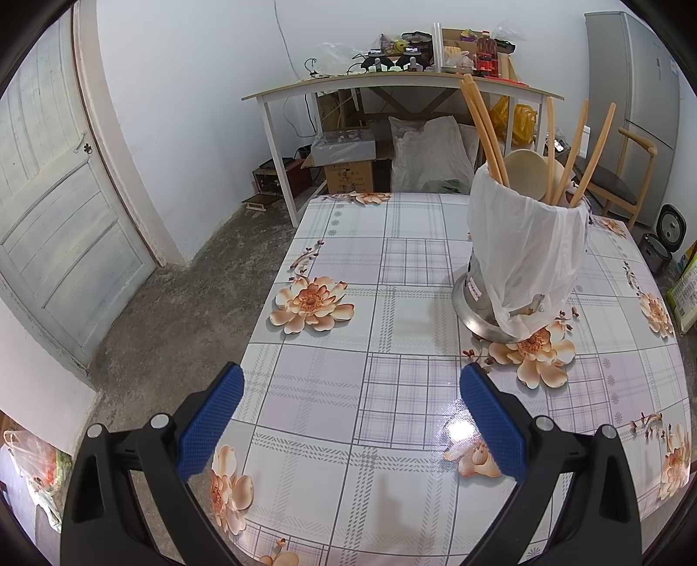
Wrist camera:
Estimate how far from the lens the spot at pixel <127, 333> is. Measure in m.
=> 0.998 m
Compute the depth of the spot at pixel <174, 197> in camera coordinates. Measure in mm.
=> 1114 mm
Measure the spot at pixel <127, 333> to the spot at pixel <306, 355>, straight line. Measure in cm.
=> 129.3 cm
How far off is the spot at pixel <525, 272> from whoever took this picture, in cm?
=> 18.6 cm
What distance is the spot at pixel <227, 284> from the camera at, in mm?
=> 1123 mm
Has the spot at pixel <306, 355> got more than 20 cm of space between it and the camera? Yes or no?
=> Yes
